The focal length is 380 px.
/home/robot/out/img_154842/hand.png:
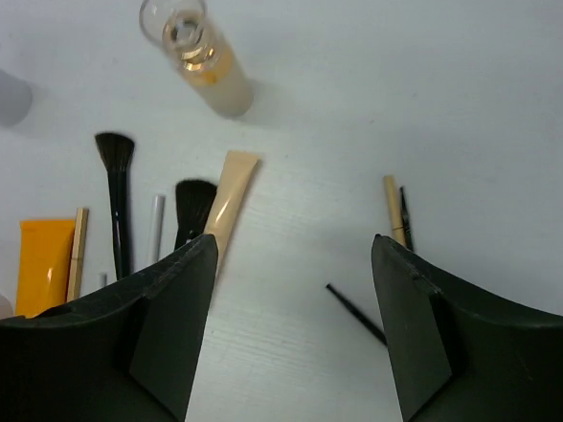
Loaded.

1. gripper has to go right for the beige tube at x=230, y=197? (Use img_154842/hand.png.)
No
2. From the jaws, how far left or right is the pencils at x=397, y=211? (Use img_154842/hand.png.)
7.4 cm to the right
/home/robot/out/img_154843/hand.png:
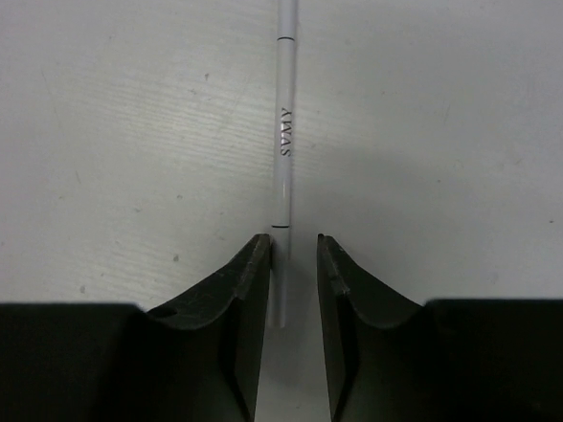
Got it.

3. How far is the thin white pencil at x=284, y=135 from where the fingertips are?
4.3 cm
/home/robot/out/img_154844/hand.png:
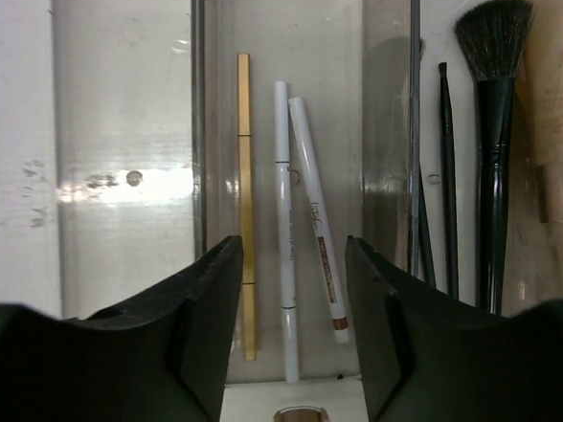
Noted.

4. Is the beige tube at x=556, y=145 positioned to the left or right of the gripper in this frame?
Right
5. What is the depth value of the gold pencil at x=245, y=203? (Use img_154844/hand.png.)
19.4 cm
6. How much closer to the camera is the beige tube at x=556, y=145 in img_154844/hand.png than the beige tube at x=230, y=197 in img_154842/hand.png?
9.6 cm
